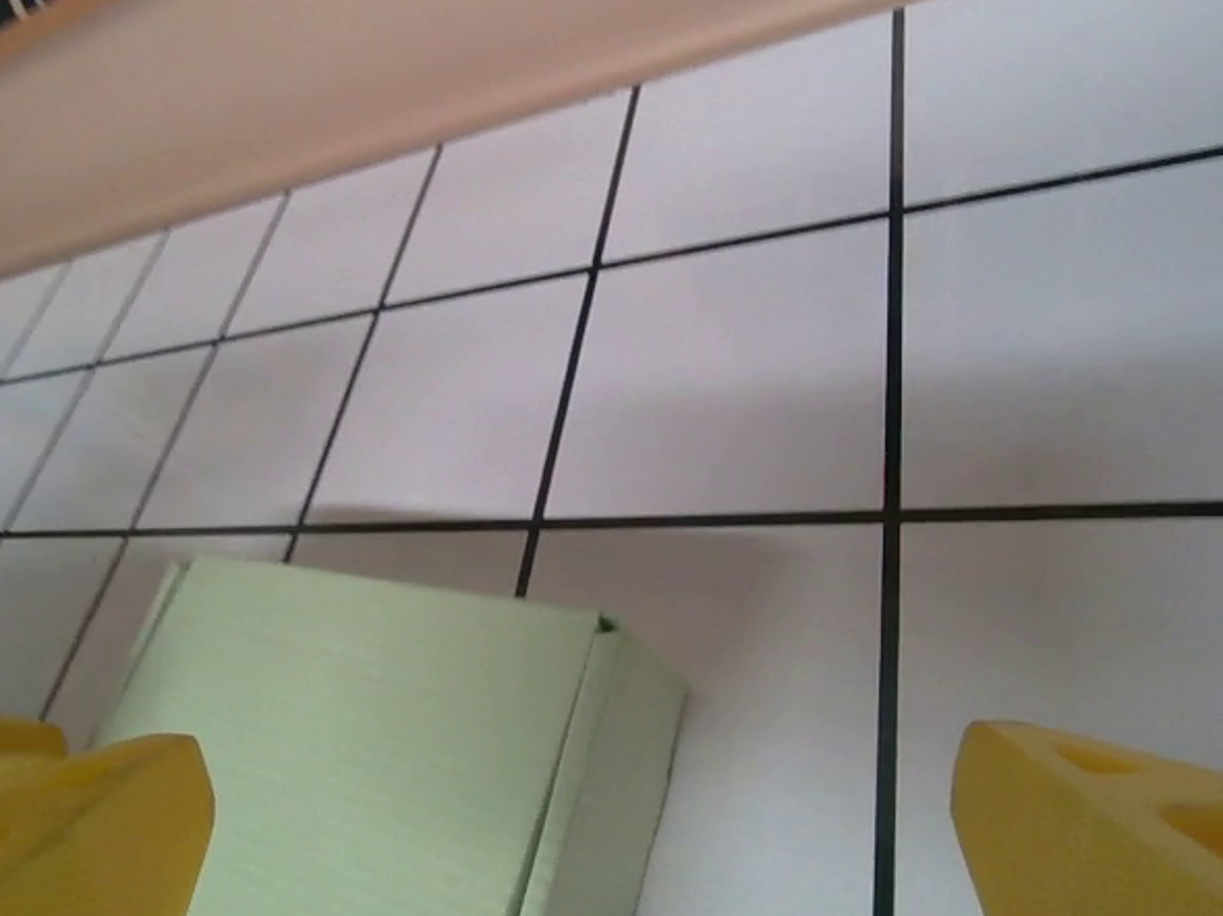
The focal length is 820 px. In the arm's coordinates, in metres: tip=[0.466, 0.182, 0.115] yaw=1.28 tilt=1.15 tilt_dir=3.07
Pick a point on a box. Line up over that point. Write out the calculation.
Box: at (442, 763)
Spot straight below the gripper: (793, 903)
Offset right in the picture ≈ -0.056 m
Offset up in the picture ≈ 0.024 m
Picture right, in the arm's axes = (cos(yaw), sin(yaw)) = (cos(1.28), sin(1.28)) = (0.287, 0.958)
Picture up, in the arm's axes = (-sin(yaw), cos(yaw)) = (-0.958, 0.287)
Move = offset right × picture right + offset up × picture up = -0.056 × (0.287, 0.958) + 0.024 × (-0.958, 0.287) = (-0.039, -0.047) m
Goal = tip + move = (0.466, 0.182) + (-0.039, -0.047) = (0.427, 0.135) m
Distance to move = √((-0.039)² + (-0.047)²) = 0.061 m
Lined up already (within 0.02 m)? 0.061 ≥ 0.02, so no
